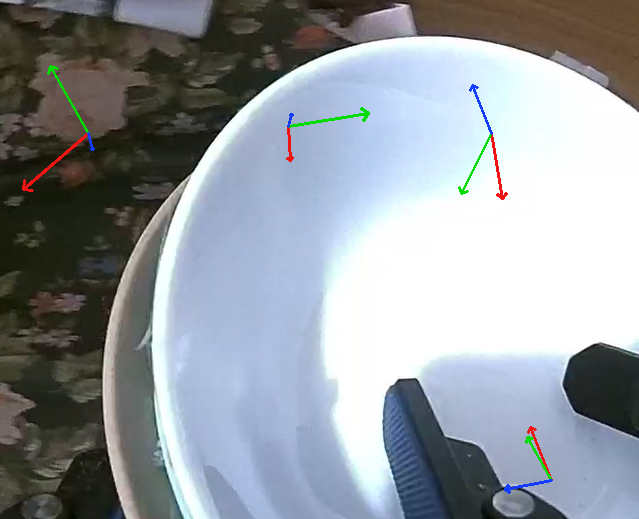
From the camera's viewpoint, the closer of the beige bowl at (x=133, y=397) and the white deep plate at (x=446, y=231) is the beige bowl.
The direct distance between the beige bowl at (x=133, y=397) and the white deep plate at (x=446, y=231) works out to 0.097 m.
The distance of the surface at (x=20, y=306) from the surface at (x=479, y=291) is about 0.197 m.
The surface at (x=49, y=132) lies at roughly 0.273 m from the camera.
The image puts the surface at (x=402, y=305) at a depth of 0.147 m.
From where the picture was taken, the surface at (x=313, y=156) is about 0.126 m away.
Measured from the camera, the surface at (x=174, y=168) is 0.325 m away.
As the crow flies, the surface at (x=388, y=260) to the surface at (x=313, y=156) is 0.037 m.
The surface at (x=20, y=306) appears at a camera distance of 0.231 m.
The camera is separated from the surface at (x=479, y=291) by 0.153 m.
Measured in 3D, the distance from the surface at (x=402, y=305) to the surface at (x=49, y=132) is 0.223 m.
